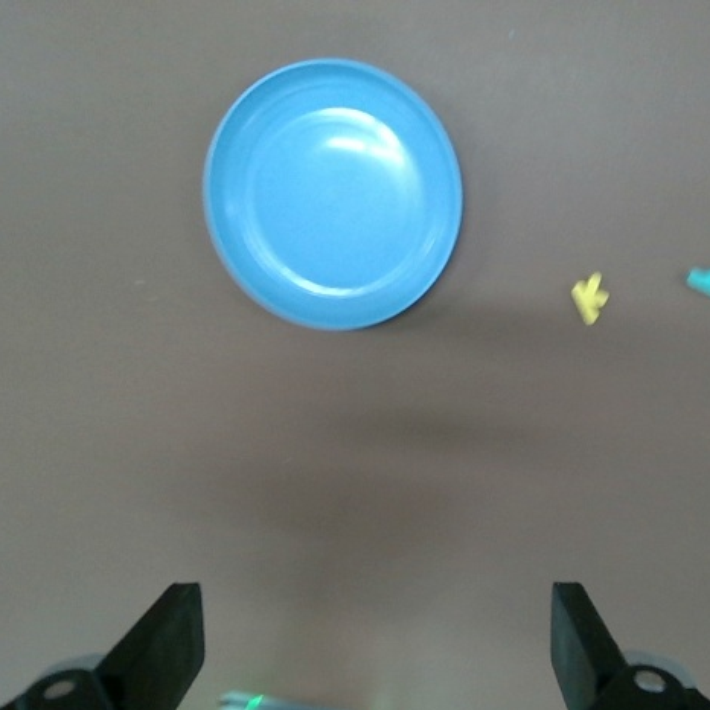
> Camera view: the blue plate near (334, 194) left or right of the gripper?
Left, judging by the image.
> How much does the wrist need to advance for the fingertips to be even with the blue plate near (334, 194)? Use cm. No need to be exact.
Approx. 31 cm.
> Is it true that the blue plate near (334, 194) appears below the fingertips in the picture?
No.
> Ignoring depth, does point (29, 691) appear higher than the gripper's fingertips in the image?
No.
